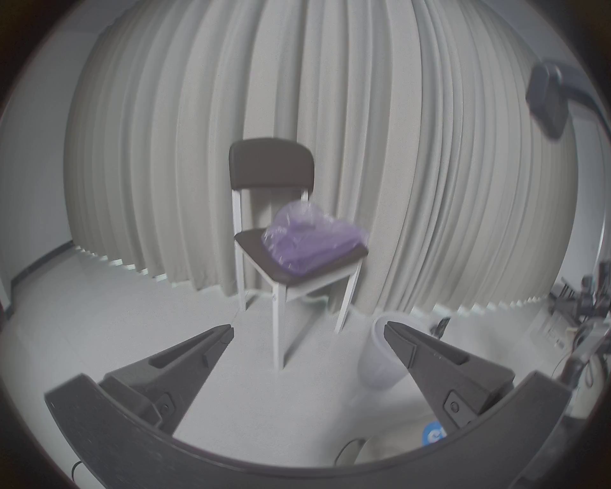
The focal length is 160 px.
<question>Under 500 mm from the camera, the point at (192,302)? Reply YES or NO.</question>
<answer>NO</answer>
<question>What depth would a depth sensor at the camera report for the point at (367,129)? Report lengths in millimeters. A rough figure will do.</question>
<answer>519</answer>
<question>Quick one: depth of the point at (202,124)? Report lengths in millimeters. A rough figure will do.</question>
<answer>555</answer>
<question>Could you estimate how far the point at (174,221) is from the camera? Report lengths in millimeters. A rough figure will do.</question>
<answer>725</answer>
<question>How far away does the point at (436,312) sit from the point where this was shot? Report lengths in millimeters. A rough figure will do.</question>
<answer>877</answer>
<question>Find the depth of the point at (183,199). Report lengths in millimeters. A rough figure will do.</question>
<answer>680</answer>
